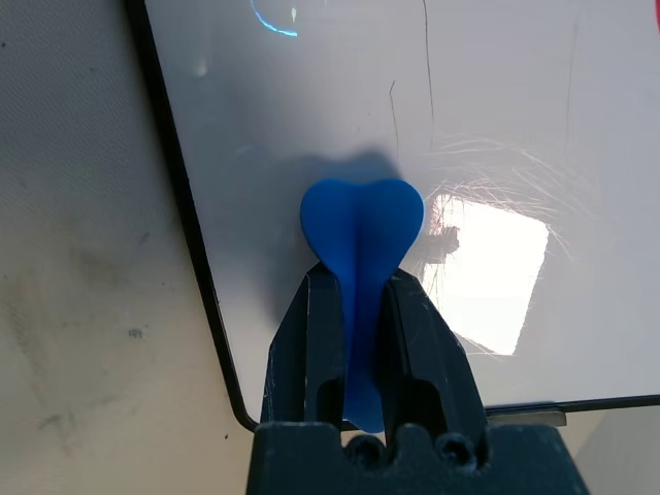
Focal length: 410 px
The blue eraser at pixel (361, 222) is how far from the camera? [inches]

4.3 inches

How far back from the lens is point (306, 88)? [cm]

11.7 centimetres

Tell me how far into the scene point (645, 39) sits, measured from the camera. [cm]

11.7 centimetres

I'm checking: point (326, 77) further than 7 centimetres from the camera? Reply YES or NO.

YES

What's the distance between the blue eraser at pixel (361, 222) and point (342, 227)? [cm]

0.5 centimetres

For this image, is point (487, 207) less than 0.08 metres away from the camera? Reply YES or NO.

NO

